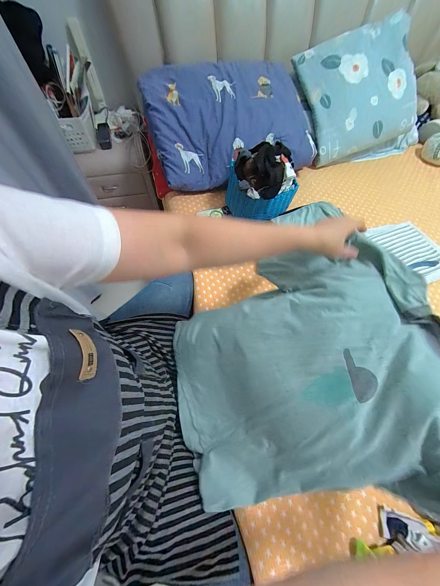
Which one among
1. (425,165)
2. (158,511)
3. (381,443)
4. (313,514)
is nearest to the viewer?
(381,443)

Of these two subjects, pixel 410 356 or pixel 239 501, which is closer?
pixel 410 356

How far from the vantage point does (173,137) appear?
823 mm

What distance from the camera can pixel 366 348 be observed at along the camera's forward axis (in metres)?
0.366

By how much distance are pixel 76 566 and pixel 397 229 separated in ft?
3.546

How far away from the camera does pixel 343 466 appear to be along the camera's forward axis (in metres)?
0.347

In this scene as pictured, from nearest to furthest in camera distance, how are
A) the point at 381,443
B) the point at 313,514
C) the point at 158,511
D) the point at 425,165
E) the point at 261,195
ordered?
the point at 381,443 → the point at 158,511 → the point at 313,514 → the point at 261,195 → the point at 425,165

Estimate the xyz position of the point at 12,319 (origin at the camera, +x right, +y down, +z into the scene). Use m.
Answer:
(-0.178, 0.023, 0.175)

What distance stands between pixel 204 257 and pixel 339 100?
111.1cm

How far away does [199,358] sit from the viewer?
0.521m

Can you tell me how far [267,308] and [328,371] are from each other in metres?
0.167

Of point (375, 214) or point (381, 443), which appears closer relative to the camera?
point (381, 443)

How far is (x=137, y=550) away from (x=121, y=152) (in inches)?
57.76

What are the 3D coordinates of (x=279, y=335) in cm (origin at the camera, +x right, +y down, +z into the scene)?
(12.6, 8.9, 43.0)

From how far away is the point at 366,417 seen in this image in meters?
0.341

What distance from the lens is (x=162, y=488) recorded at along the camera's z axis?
1.304ft

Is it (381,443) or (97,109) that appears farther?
(97,109)

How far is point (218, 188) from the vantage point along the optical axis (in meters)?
0.878

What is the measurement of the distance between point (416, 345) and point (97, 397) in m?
0.478

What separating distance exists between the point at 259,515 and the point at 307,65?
161.8cm

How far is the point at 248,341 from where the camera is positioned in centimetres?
46.1

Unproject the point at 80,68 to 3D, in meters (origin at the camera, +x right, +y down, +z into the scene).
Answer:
(-0.699, -1.128, 1.028)

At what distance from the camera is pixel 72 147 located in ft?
3.333
